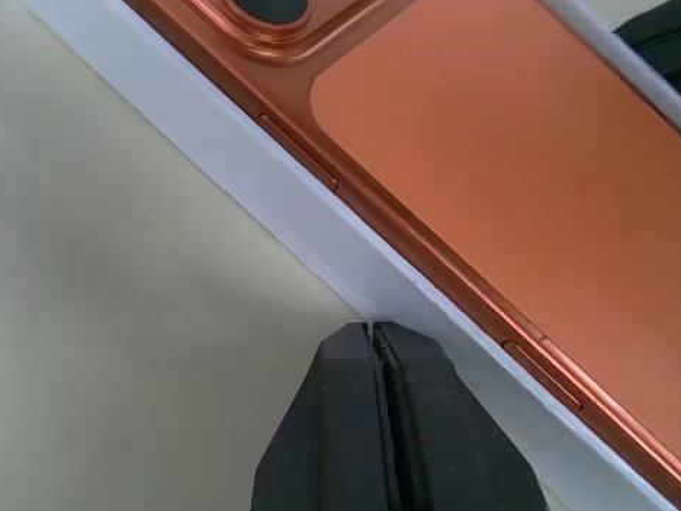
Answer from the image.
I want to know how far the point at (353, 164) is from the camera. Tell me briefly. Maybe 9.2 cm.
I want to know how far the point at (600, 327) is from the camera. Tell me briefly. Maybe 9.6 cm.
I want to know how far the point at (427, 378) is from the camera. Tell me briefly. Maybe 7.3 cm.
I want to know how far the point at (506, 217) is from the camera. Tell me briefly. Maybe 9.9 cm.
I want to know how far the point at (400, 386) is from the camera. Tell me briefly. Maybe 7.1 cm.
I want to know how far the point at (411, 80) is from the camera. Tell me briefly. Maybe 10.4 cm.
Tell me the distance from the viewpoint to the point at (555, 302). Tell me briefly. About 9.5 cm from the camera.
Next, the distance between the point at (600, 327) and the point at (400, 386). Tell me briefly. approx 4.4 cm
